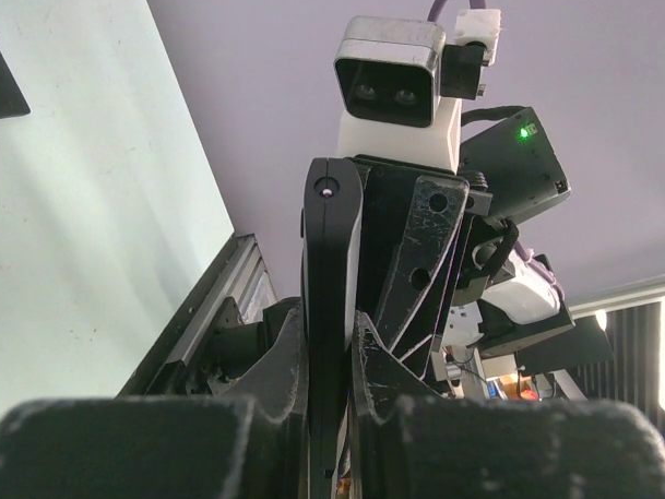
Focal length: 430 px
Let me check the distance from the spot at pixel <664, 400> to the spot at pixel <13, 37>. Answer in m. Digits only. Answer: 3.79
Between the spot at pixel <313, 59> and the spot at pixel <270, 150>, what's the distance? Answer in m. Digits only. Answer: 0.16
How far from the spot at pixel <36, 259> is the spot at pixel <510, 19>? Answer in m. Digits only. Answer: 0.68
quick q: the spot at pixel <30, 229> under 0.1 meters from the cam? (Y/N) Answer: N
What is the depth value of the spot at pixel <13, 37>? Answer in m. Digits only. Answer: 0.33
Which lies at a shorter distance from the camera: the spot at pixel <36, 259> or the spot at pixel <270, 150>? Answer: spot at pixel <36, 259>
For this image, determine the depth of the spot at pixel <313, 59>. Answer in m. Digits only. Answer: 0.67
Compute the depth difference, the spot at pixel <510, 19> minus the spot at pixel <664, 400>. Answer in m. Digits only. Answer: -2.24
